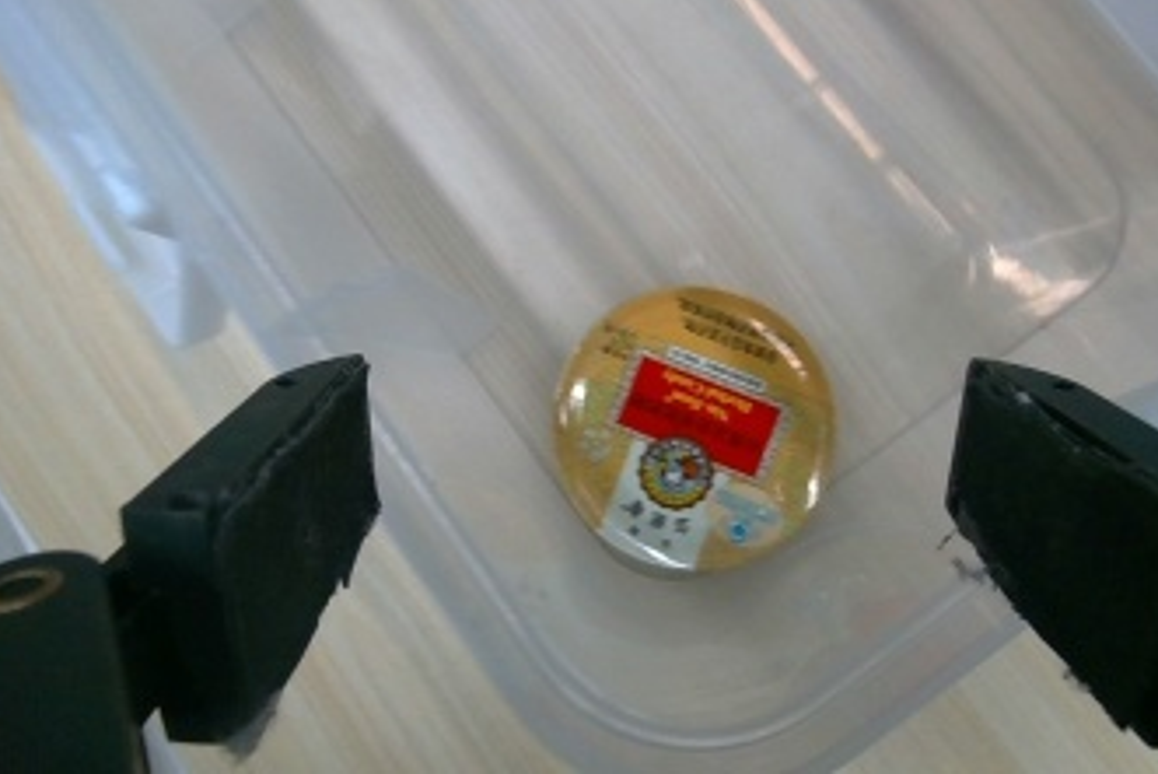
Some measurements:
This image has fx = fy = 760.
the round gold candy tin how wide
Measure in cm. Answer in a sentence. Answer: That'd be about 6.7 centimetres.
